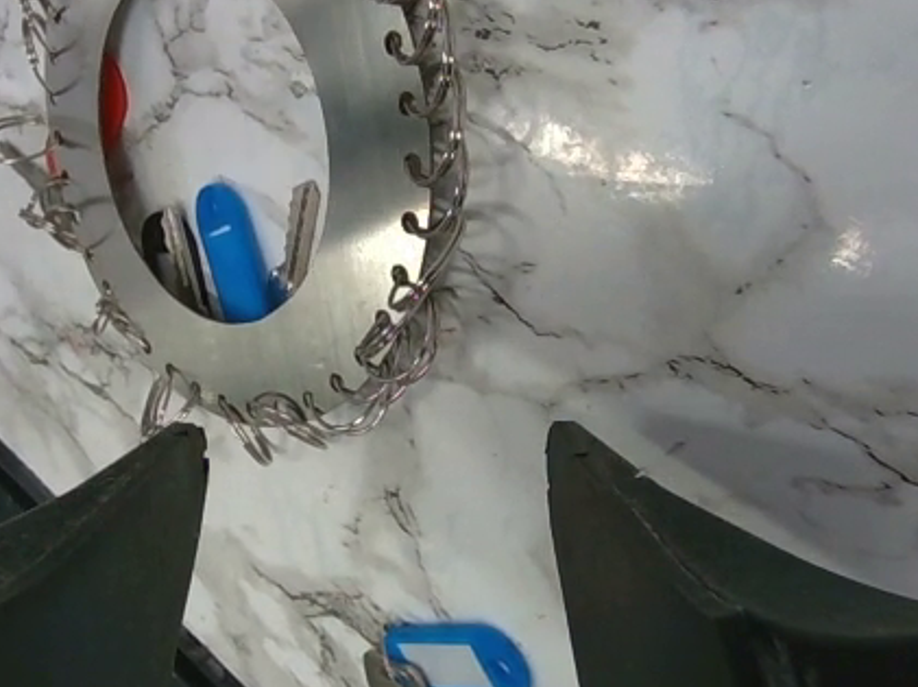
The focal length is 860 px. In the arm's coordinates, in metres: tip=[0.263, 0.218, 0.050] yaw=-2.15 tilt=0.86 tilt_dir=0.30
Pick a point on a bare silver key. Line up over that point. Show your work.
Bare silver key: at (397, 683)
Where the gripper would land: (498, 374)
Error right in the image: about -0.031 m
Error up in the image: about -0.101 m
Image right, in the arm's axes = (cos(yaw), sin(yaw)) = (cos(-2.15), sin(-2.15)) = (-0.547, -0.837)
Image up, in the arm's axes = (-sin(yaw), cos(yaw)) = (0.837, -0.547)
Move = error right * image right + error up * image up = -0.031 * (-0.547, -0.837) + (-0.101) * (0.837, -0.547) = (-0.068, 0.081) m
New position = tip + move = (0.263, 0.218) + (-0.068, 0.081) = (0.195, 0.299) m
Length of the move = sqrt((-0.068)^2 + 0.081^2) = 0.106 m
Lined up to begin with (within 0.02 m)? 0.106 >= 0.02, so no
